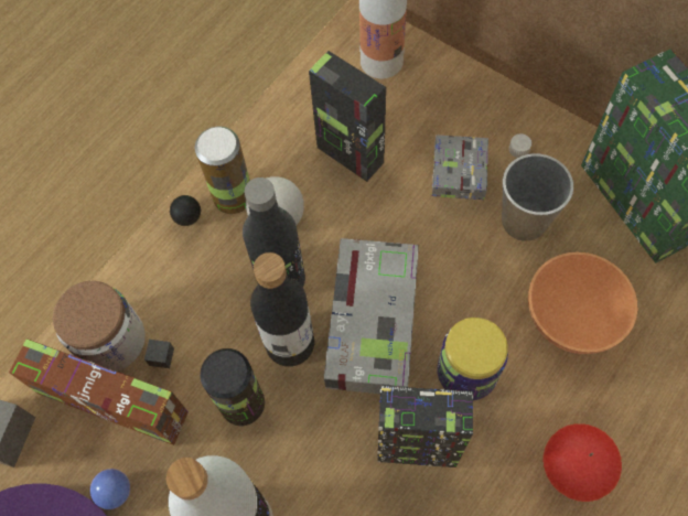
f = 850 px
lens-to-cap near (519, 146) distance = 1099 mm.
nearer to lens (the box near (348, 115) / the bottle near (218, 506)) = The bottle.
the jar near (98, 325) depth value = 929 mm.
camera depth of the surface at (588, 397) = 983 mm.
further back: the surface at (523, 54) or the surface at (87, 362) = The surface at (523, 54).
the surface at (647, 371) distance from lens = 993 mm.
the surface at (337, 153) distance from lens = 1095 mm.
